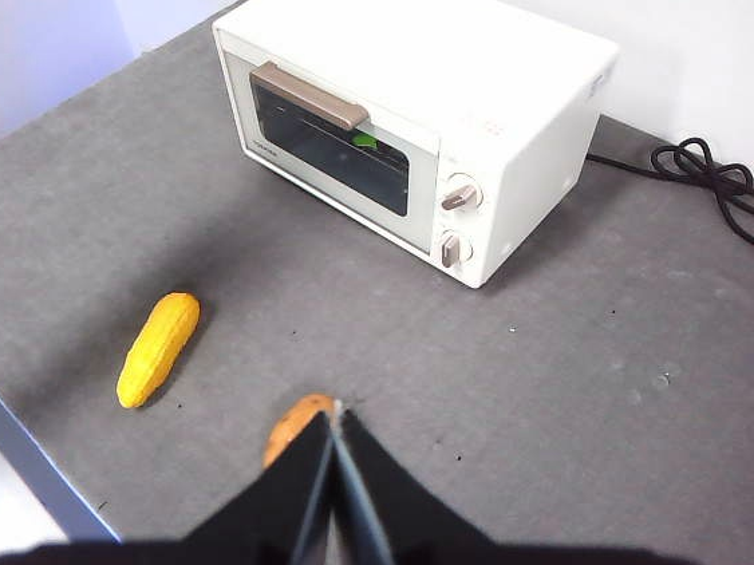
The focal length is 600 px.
Operator: To narrow the gap between the yellow elongated vegetable at pixel column 172, row 320 and the cream Toshiba oven at pixel column 434, row 113 by nudging only the cream Toshiba oven at pixel column 434, row 113, which side of the cream Toshiba oven at pixel column 434, row 113 do you touch, left or right, in the camera's view?
Robot: right
Operator: In a left-right flipped copy of this picture, which side would the yellow elongated vegetable at pixel column 172, row 320 be on relative to the cream Toshiba oven at pixel column 434, row 113, right or left?
Robot: right
